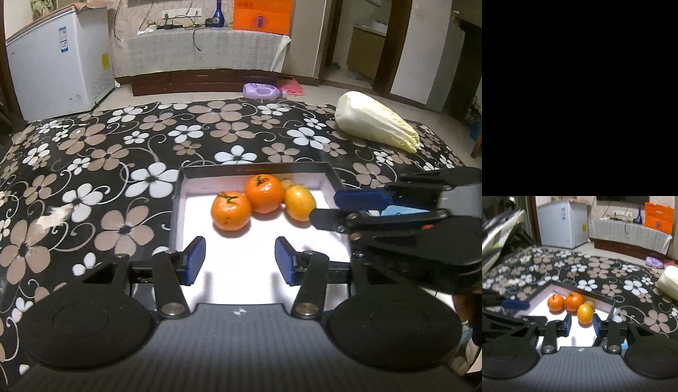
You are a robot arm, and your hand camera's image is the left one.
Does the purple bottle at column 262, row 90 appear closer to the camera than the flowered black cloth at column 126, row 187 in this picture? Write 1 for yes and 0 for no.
0

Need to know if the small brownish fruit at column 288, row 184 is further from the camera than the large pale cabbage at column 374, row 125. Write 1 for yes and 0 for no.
0

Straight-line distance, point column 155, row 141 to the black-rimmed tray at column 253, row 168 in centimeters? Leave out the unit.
18.9

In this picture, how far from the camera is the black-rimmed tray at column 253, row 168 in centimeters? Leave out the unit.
24.8

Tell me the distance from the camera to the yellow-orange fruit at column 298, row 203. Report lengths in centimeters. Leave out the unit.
22.4

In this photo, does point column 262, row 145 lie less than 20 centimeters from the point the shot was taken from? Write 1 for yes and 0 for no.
0

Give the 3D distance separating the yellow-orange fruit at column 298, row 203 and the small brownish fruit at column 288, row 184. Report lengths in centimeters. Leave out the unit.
3.7

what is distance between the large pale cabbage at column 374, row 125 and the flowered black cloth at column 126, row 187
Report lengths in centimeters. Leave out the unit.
42.2

